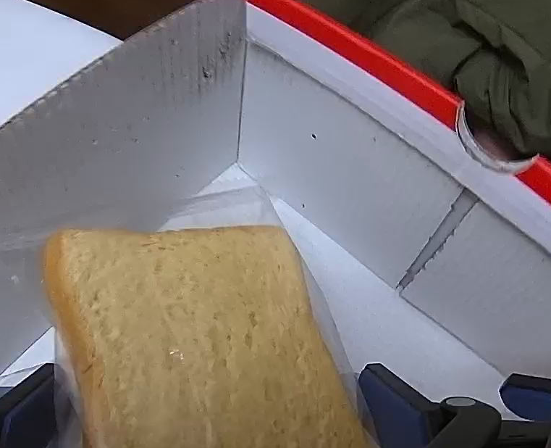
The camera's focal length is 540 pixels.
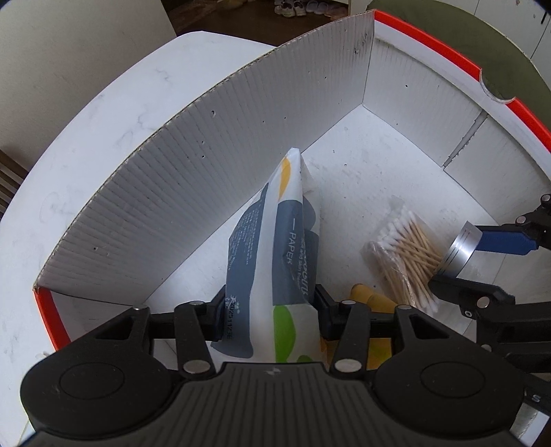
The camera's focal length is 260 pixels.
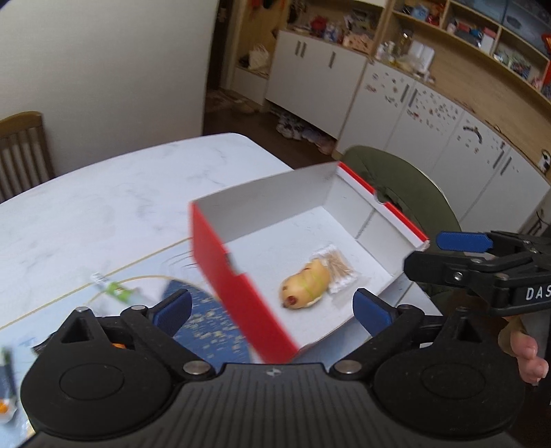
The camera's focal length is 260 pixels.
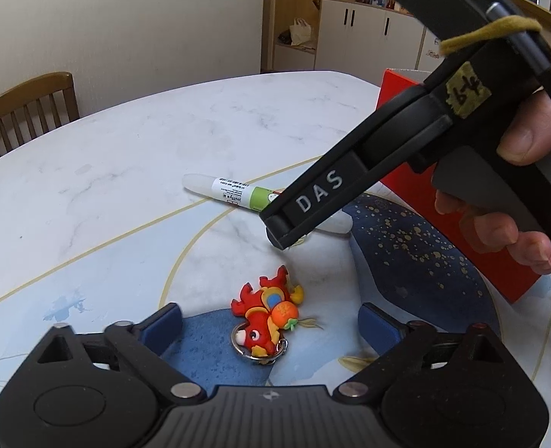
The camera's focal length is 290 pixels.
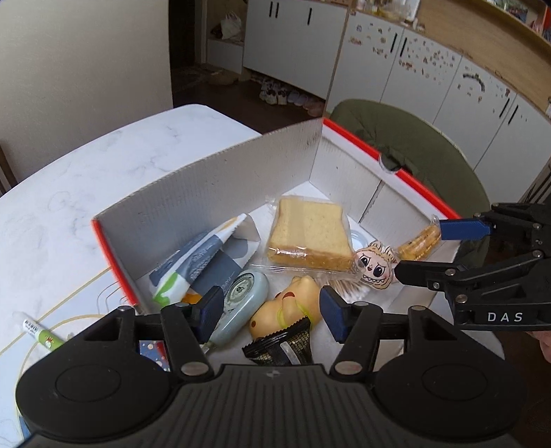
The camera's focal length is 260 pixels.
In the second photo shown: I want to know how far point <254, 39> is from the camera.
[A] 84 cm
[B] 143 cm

B

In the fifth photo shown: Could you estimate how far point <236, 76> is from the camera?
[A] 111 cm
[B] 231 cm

B

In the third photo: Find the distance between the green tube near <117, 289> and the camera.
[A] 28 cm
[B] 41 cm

A

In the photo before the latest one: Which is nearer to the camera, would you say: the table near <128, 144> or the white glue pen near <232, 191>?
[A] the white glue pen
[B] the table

A

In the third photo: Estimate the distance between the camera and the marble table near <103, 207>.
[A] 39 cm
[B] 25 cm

A

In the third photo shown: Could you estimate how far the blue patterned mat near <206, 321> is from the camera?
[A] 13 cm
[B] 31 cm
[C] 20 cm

B

